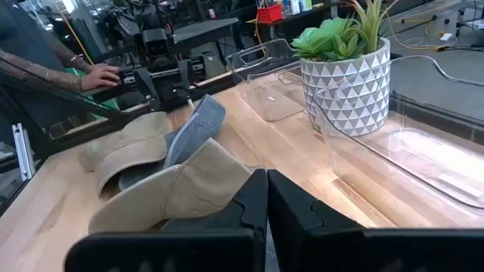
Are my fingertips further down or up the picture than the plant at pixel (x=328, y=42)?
down

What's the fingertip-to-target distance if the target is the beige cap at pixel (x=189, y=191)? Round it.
16 cm

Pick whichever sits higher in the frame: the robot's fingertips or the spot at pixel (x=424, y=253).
the robot's fingertips

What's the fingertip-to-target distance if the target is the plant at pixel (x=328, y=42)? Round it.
30 cm

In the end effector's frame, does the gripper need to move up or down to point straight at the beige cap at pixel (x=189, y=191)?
down

